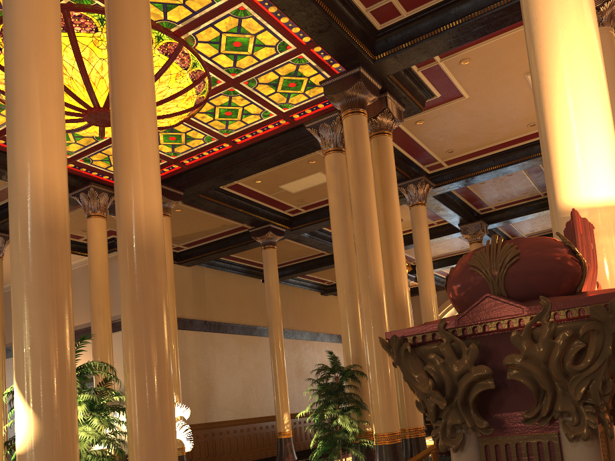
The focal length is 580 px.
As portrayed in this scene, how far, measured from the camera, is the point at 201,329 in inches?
673

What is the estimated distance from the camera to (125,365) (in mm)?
4289

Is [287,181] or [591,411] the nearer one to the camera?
[591,411]

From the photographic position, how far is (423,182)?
40.4 feet

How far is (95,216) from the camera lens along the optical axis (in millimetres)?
11356

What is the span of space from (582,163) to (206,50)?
6501 mm

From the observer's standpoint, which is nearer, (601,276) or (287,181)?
(601,276)

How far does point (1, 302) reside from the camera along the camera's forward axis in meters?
12.9

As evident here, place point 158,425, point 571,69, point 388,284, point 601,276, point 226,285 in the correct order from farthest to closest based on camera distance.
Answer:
point 226,285 → point 388,284 → point 158,425 → point 571,69 → point 601,276

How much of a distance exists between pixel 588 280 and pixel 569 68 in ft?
3.82

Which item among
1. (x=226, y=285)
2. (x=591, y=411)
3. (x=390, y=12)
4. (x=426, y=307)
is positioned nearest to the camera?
(x=591, y=411)

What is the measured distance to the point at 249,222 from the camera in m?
14.2

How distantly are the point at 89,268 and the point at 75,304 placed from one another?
659 cm

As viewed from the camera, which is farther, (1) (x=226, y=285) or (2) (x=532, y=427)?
(1) (x=226, y=285)

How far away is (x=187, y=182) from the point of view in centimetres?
1187

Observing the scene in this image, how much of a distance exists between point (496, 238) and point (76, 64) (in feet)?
24.8

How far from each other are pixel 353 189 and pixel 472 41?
2.69m

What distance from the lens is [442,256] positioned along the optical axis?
20345 millimetres

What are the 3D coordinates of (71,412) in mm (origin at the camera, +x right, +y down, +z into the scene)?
(-1461, 1132, 3591)

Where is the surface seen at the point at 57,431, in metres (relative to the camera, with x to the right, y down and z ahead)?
(-1.51, 1.22, 3.47)

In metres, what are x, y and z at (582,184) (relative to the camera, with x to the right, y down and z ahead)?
(1.30, -0.22, 2.77)

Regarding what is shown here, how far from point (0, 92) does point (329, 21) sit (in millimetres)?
4403

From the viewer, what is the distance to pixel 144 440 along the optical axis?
4060 millimetres
